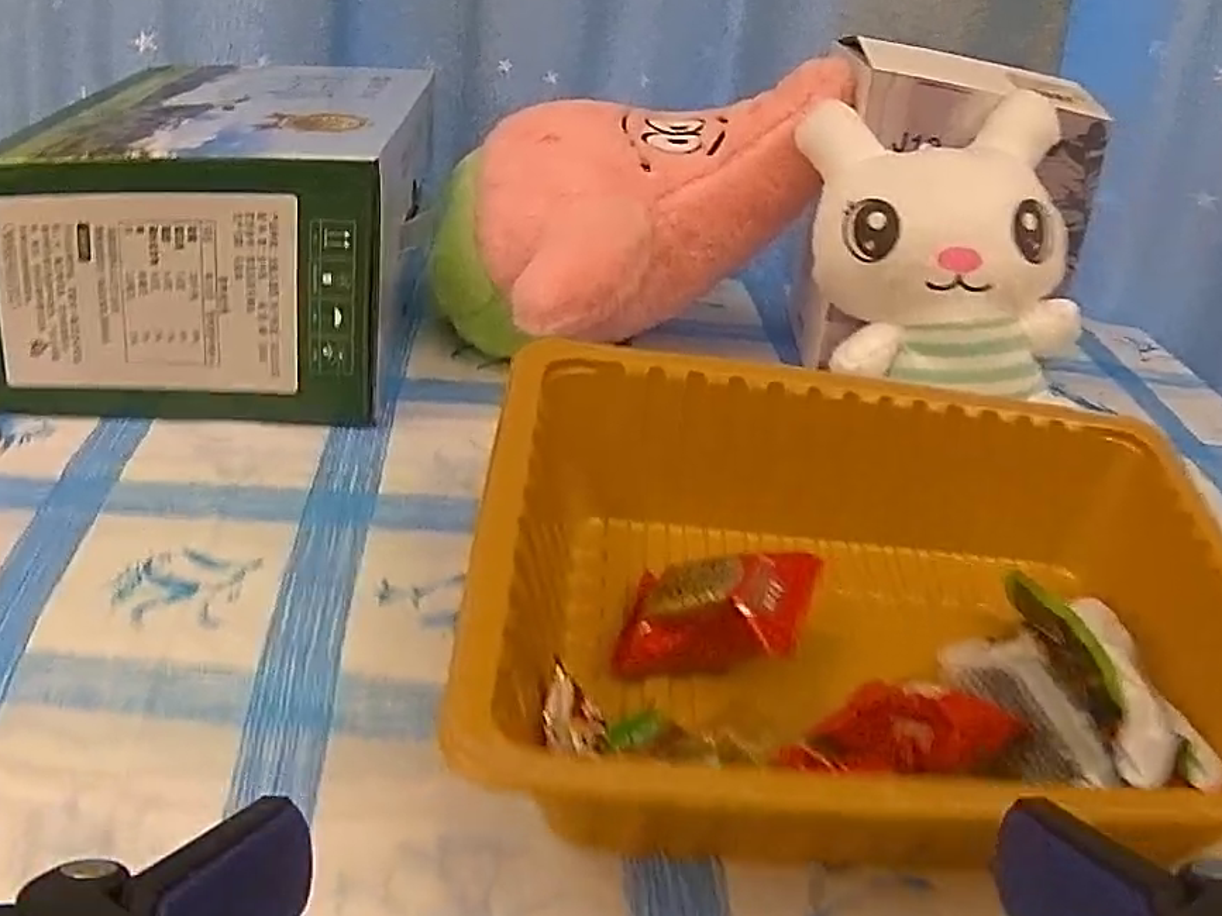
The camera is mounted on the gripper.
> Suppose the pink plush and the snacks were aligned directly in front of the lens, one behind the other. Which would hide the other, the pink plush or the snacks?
the snacks
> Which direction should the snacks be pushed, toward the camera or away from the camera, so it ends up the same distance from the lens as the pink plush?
away from the camera
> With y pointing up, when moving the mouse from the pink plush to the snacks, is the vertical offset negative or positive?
negative
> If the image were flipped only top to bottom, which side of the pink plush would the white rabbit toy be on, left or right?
right
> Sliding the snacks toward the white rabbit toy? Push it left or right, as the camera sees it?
right
